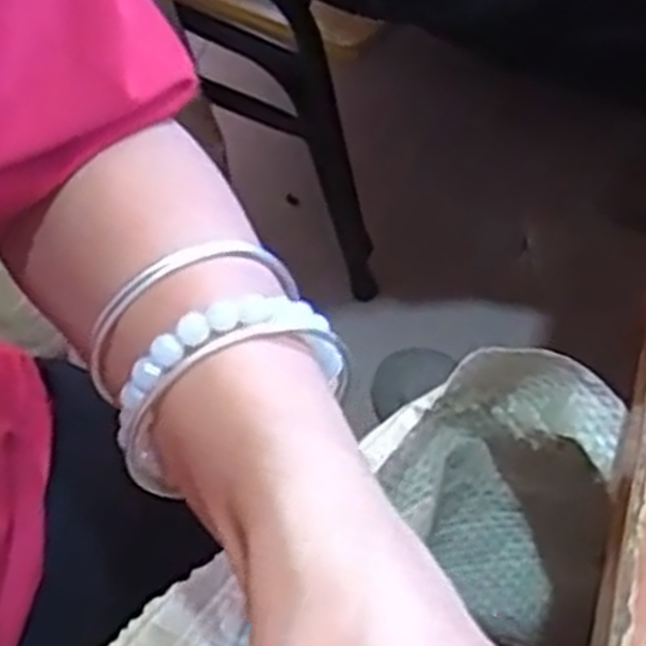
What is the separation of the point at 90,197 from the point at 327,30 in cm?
50.3

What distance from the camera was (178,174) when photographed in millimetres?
282

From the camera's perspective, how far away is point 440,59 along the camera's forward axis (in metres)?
1.14

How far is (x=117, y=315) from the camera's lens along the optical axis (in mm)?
267

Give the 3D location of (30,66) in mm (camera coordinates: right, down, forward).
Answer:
(-72, -64, 250)

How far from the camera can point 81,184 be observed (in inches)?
11.01

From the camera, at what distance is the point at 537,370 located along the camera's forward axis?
35.2 cm

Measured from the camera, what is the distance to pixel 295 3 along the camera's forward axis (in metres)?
0.68

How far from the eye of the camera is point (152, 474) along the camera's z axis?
26.9 cm

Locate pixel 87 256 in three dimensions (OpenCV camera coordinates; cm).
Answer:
(-6.2, -1.8, 27.3)

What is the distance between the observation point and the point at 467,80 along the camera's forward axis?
3.735 ft

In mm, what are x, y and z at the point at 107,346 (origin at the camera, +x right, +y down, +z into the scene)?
(-56, 5, 270)

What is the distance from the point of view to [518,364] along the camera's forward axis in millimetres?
349
